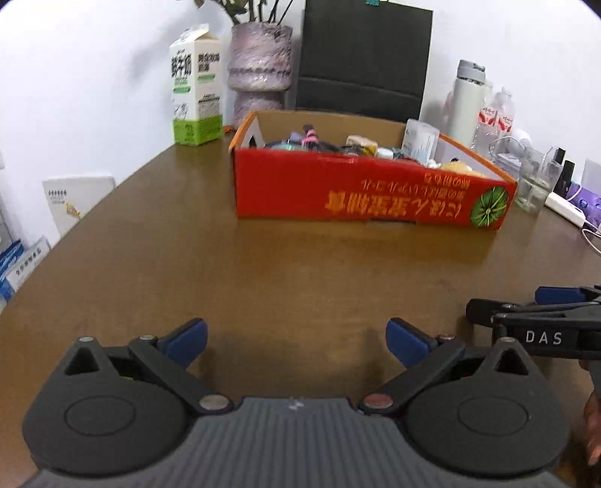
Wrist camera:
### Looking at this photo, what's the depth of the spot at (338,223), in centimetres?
The spot at (338,223) lies at roughly 27.1 cm from the camera.

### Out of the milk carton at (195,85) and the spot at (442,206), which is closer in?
Out of the milk carton at (195,85) and the spot at (442,206), closest to the camera is the spot at (442,206).

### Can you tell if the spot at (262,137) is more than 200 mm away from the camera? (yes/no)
yes

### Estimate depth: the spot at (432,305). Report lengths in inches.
Relative to the camera, the spot at (432,305) sits at a depth of 7.5 in.

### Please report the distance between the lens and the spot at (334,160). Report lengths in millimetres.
From the lens, the spot at (334,160) is about 230 mm away.

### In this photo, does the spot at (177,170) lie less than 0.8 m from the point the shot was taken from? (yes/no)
yes

